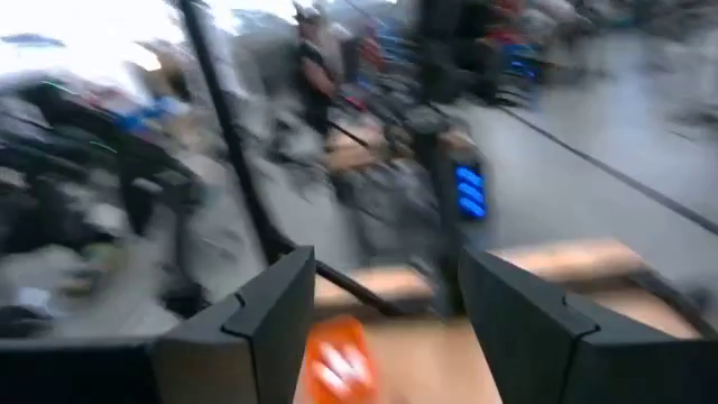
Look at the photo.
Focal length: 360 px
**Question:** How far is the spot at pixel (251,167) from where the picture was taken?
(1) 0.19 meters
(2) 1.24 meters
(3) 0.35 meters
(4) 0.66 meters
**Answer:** (4) 0.66 meters

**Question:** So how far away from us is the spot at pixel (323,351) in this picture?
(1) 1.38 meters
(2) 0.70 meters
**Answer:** (2) 0.70 meters

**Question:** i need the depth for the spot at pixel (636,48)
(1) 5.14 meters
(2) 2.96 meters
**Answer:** (1) 5.14 meters

